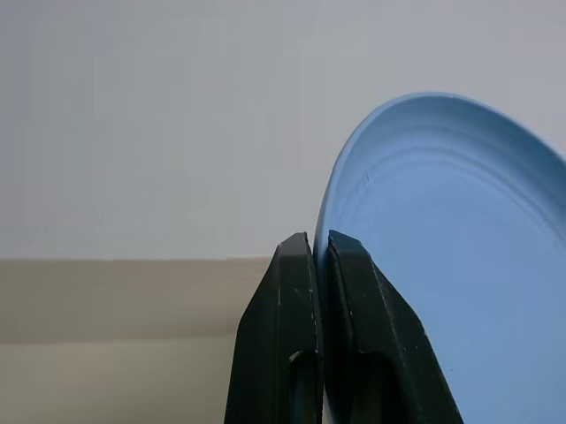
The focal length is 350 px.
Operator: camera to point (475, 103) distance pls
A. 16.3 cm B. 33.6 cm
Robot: A
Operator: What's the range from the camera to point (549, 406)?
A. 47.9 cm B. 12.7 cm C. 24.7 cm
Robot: B
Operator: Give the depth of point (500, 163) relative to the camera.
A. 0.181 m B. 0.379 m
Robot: A
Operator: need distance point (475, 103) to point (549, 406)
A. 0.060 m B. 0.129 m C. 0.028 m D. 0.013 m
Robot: B
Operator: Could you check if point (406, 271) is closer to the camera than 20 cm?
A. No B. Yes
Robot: B
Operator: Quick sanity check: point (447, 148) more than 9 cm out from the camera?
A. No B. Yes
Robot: B
